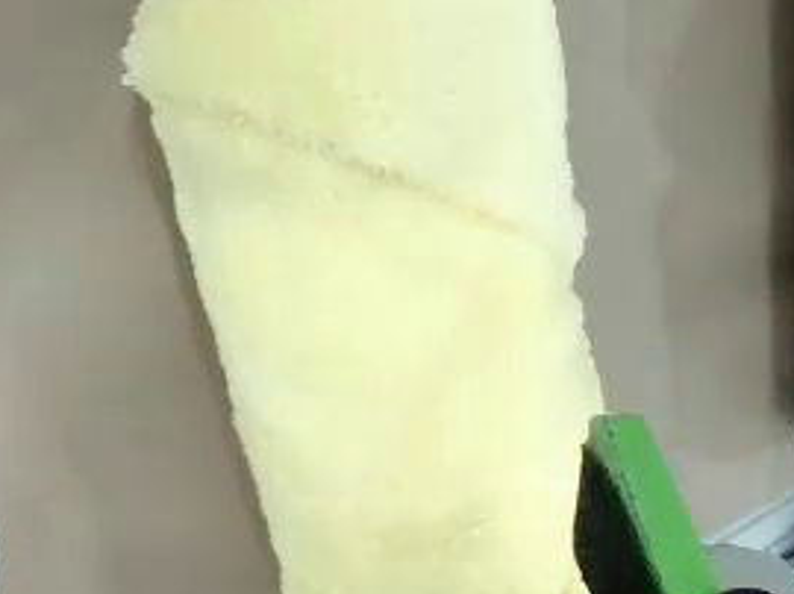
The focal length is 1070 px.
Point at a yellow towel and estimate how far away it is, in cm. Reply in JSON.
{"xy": [372, 286], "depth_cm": 18.6}
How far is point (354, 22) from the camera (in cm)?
17.3
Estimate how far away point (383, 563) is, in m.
0.213
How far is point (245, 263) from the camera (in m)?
0.192
